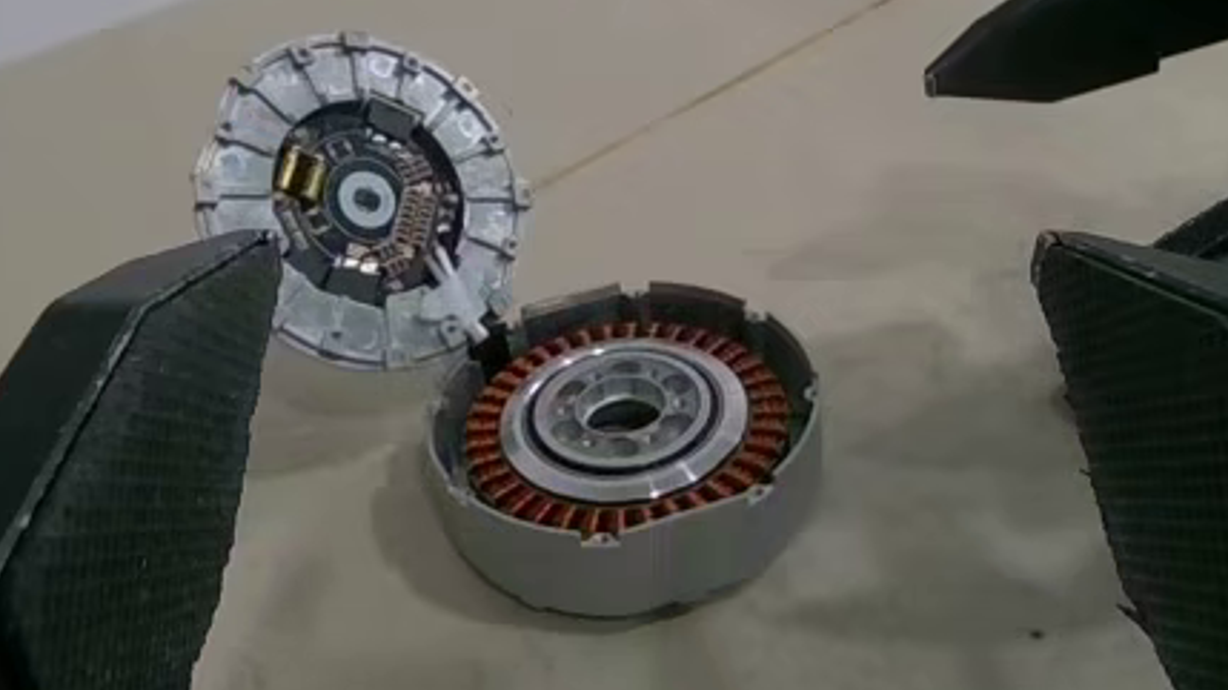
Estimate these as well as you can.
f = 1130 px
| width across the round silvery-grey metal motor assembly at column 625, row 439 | 7.8 centimeters |
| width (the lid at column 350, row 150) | 6.9 centimeters |
